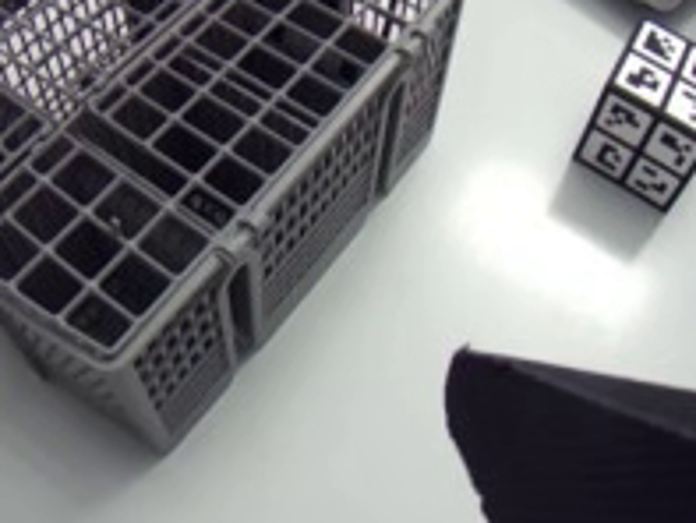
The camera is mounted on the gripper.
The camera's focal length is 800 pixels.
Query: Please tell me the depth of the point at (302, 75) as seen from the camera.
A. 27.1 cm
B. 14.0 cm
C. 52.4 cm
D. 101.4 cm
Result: A
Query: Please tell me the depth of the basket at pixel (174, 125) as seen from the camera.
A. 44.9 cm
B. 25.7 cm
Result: B
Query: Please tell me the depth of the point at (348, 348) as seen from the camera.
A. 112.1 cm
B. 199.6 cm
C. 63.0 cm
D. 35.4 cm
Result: D
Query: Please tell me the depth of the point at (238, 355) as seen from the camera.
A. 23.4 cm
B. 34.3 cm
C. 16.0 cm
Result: B
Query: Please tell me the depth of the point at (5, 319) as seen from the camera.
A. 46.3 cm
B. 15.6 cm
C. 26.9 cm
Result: C
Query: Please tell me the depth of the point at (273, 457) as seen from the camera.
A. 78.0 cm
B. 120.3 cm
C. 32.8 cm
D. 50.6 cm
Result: C
